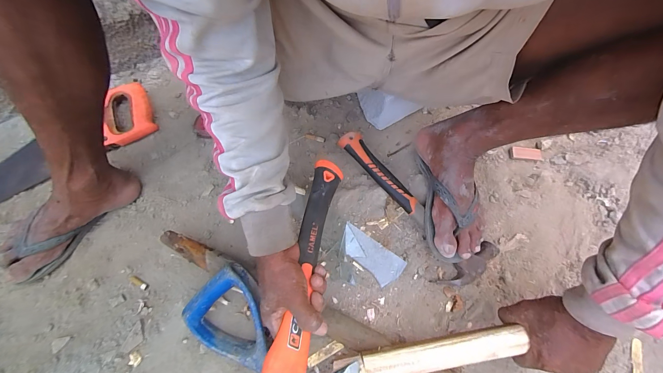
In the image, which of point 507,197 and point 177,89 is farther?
point 177,89

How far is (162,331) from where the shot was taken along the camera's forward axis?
0.45 m

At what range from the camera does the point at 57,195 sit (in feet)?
1.43

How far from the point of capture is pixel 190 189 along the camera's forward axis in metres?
0.55

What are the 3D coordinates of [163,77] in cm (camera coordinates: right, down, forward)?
(-38.2, -24.9, 64.1)

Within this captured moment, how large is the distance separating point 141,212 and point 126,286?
132mm

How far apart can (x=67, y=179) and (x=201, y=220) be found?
0.20 m

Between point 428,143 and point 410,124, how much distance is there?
119mm

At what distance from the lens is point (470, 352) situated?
36.7cm

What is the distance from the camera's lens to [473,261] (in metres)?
0.47

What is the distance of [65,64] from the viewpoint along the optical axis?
338mm

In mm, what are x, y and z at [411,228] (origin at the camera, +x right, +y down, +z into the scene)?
(146, 76, 511)

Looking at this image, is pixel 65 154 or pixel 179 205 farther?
pixel 179 205

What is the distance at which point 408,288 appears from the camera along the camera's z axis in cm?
47.1

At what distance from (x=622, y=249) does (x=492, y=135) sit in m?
0.20

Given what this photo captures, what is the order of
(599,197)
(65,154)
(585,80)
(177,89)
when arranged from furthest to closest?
(177,89) → (599,197) → (65,154) → (585,80)

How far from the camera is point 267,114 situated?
33.4 centimetres

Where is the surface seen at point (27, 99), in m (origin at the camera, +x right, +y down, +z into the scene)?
(-0.368, -0.105, 0.341)

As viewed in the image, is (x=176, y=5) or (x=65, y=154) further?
(x=65, y=154)

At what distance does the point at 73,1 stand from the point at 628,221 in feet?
2.02

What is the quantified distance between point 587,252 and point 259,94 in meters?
0.61

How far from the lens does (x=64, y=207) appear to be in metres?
0.44

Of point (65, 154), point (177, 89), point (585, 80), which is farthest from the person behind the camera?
point (177, 89)
